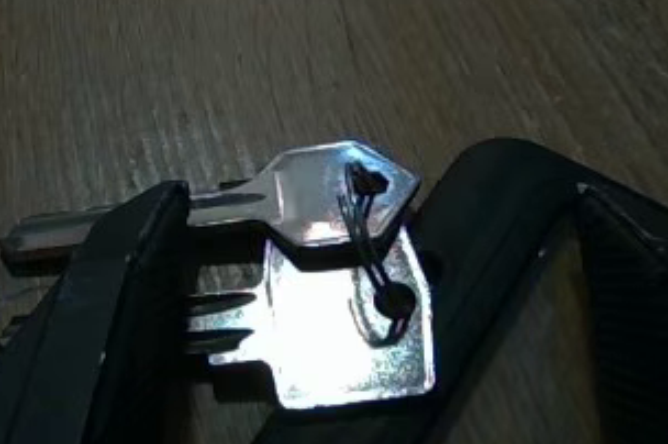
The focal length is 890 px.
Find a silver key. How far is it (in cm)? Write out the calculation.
Position in the image: (315, 328)
Endpoints: (190, 335), (429, 311)
Size in pixels = √((429 − 190)² + (335 − 311)²) = 240 px
Actual size ≈ 2.8 cm
Distance from the camera = focal length × actual size ÷ size in pixels = 890 × 2.8 ÷ 240 = 10.4 cm
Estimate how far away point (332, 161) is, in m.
0.118
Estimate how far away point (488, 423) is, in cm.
10.1
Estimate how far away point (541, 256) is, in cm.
11.5
